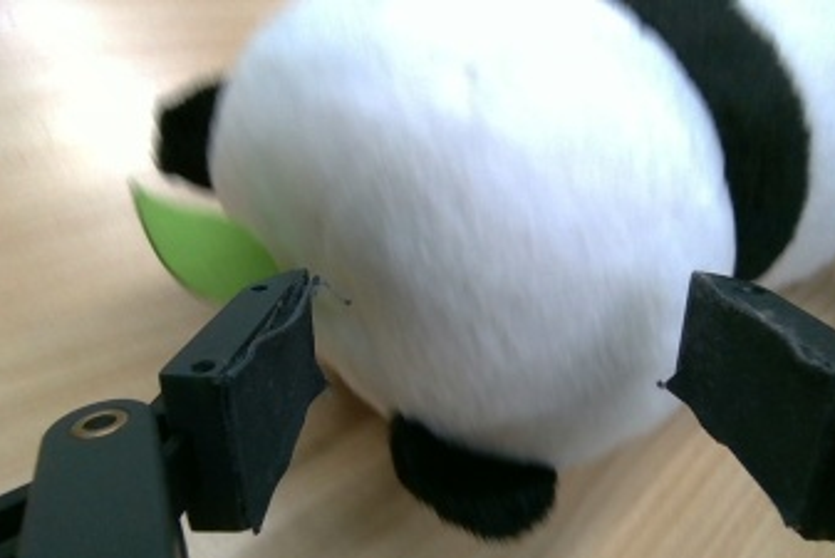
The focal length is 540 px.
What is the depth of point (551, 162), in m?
0.10
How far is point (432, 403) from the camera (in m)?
0.12
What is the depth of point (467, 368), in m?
0.11
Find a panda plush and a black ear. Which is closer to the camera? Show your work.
Panda plush: pixel (504, 157), depth ~ 9.9 cm
Black ear: pixel (489, 492), depth ~ 12.4 cm
Compare the depths: 9.9 < 12.4
Closer to the camera: panda plush
